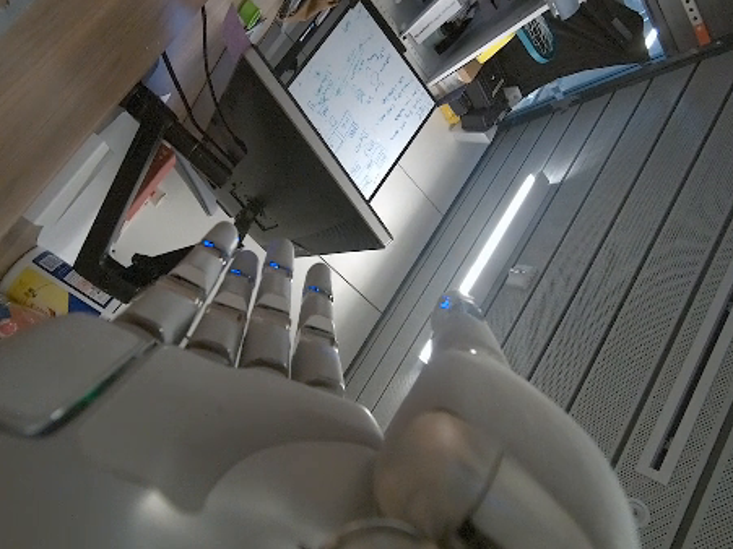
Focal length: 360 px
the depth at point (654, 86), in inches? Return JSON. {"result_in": 86.9}
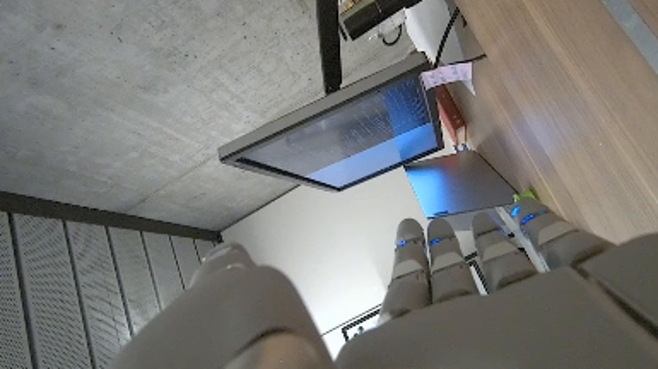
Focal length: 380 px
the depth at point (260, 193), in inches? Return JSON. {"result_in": 96.8}
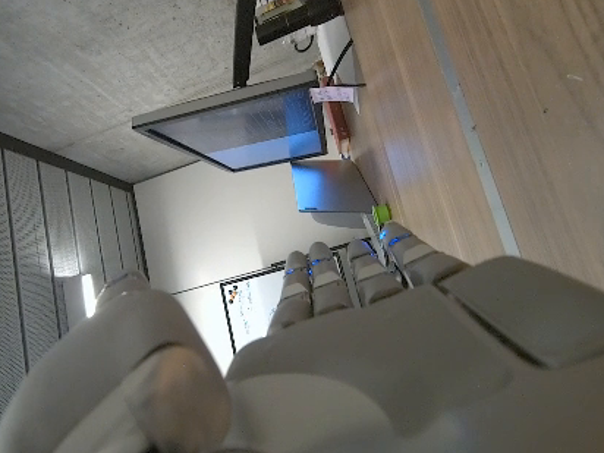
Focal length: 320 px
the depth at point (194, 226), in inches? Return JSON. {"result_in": 93.7}
